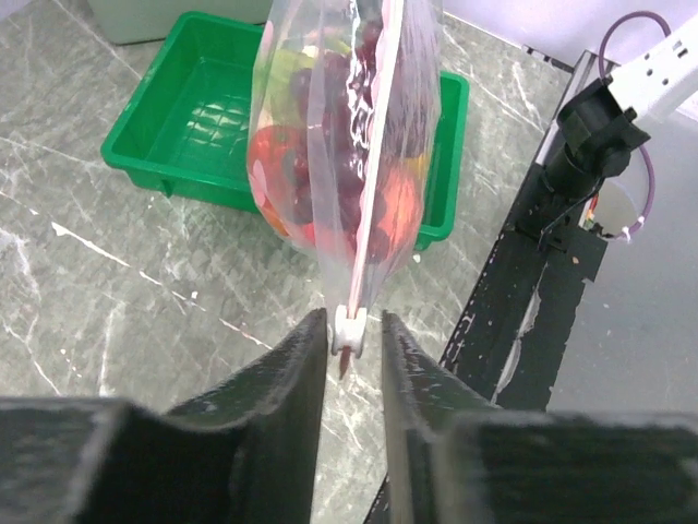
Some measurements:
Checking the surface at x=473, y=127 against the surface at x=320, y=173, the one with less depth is the surface at x=320, y=173.
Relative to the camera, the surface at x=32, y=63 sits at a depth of 61.3 cm.
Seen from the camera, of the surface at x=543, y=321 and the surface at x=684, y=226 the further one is the surface at x=684, y=226.
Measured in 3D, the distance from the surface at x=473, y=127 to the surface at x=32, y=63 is 57.7 cm.
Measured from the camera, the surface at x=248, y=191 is 48.1 cm away.
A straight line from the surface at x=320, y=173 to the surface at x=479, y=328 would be 39.5 cm long.
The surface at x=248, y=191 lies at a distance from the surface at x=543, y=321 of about 34.8 cm.
